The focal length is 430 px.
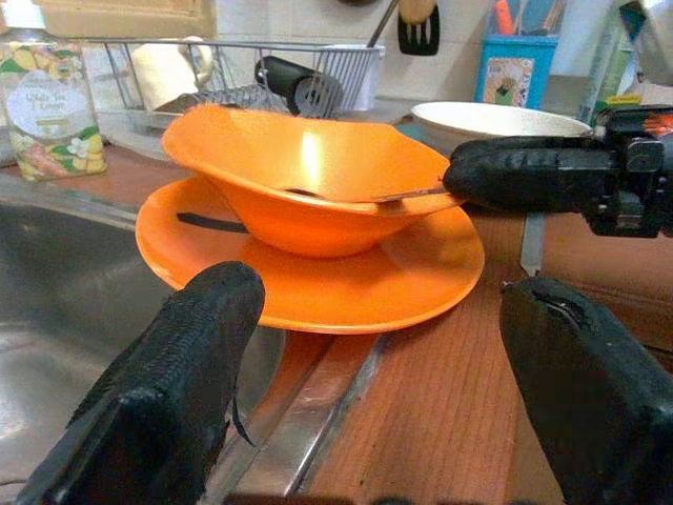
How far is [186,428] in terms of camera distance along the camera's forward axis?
2.44 inches

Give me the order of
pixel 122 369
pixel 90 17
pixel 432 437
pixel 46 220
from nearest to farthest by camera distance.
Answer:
pixel 122 369
pixel 432 437
pixel 46 220
pixel 90 17

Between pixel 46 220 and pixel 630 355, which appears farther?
pixel 46 220

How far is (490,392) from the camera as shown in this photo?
0.594 feet

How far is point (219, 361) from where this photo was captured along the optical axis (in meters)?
0.07

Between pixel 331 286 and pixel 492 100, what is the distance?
0.53m

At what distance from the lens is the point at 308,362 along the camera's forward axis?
0.627 ft

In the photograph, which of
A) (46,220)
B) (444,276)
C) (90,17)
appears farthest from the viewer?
(90,17)

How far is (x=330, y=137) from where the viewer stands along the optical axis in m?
0.33

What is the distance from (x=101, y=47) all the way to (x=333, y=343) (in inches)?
21.45

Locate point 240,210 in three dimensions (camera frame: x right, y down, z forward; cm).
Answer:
(-5.0, -2.2, 20.8)

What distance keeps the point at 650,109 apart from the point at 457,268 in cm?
11.7

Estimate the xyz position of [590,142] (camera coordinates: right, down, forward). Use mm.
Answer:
(121, -56, 205)

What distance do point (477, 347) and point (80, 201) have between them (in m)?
0.33

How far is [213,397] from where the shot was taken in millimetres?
72

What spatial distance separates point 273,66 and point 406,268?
49.7 centimetres

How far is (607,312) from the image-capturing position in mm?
76

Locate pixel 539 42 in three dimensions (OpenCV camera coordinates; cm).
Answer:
(27.5, -29.8, 58.3)

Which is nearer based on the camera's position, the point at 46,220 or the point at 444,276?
the point at 444,276

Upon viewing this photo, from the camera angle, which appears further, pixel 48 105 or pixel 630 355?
pixel 48 105

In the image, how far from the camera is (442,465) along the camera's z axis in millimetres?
150

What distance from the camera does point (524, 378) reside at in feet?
0.29

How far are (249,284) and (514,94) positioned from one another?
25.33 inches
